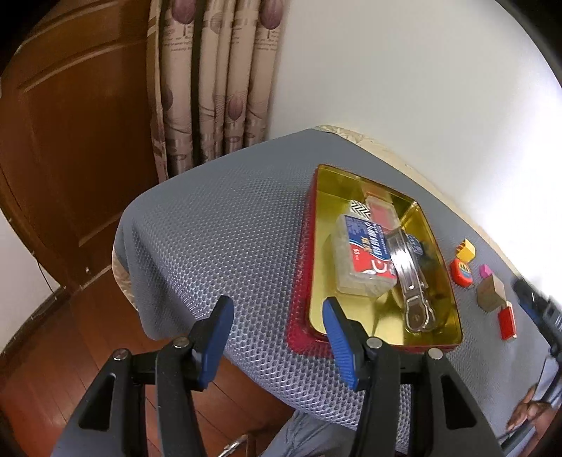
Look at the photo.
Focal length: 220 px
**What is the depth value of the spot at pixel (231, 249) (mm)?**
238 millimetres

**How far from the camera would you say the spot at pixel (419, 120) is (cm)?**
41.7 centimetres

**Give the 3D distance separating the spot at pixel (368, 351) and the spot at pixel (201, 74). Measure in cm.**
68.4 centimetres

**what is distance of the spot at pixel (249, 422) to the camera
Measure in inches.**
20.8 inches

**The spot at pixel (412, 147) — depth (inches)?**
18.7 inches

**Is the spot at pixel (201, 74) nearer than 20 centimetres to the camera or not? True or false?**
false

